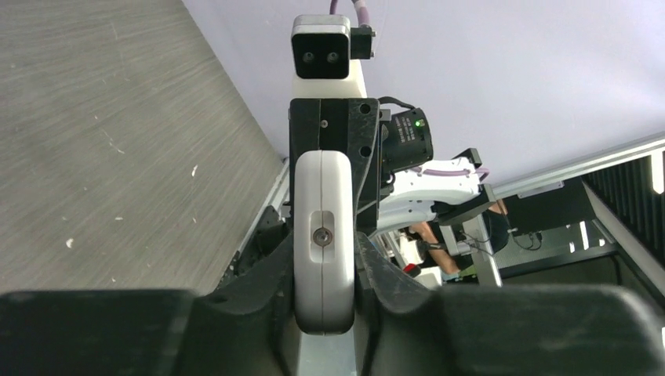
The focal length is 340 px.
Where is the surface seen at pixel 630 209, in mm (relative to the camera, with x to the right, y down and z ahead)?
(3343, 234, 3763)

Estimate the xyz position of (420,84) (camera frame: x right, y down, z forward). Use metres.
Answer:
(0.198, -0.233, 0.758)

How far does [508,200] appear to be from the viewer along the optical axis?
96.2cm

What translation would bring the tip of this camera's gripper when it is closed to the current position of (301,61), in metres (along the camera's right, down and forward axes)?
(-0.020, -0.114, 0.104)

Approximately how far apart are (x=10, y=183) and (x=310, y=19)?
1.108 feet

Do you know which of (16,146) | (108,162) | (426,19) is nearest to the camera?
(16,146)

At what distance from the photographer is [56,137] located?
1.265ft

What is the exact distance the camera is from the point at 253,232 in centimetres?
66.2

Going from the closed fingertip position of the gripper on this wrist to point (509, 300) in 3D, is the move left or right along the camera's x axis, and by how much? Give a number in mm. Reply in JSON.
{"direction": "right", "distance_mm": 21}

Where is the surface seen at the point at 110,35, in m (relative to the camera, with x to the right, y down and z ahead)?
(-0.333, -0.230, 0.503)

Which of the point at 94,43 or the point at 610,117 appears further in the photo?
the point at 610,117

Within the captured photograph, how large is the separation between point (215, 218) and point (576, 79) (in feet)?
2.573

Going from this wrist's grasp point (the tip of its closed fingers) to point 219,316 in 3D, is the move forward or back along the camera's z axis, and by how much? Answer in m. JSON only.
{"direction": "back", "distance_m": 0.101}

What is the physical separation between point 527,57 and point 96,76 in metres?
0.781

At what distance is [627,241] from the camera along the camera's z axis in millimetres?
3885

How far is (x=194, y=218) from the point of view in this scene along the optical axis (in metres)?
0.537

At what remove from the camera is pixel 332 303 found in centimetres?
9.7

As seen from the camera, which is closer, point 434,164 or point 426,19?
point 434,164

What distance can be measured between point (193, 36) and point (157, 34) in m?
0.107

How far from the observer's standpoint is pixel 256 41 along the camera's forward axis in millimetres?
740

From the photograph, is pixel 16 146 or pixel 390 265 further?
pixel 16 146

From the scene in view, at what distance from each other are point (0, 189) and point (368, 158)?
358 millimetres

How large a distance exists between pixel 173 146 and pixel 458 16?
0.598 meters

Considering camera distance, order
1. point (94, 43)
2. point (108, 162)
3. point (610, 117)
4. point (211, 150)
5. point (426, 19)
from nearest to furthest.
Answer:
point (108, 162) → point (94, 43) → point (211, 150) → point (426, 19) → point (610, 117)

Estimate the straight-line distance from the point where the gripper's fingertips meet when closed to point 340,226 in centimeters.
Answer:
4.8

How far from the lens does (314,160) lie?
108mm

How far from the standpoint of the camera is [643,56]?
0.674m
